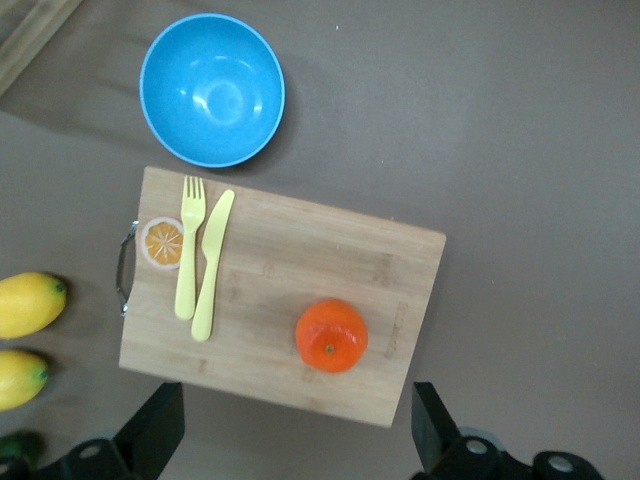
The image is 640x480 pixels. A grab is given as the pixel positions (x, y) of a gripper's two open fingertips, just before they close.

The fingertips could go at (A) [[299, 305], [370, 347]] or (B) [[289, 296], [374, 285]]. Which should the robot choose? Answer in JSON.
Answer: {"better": "A", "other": "misses"}

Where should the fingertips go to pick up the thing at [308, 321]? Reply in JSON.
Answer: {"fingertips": [[289, 332], [374, 333]]}

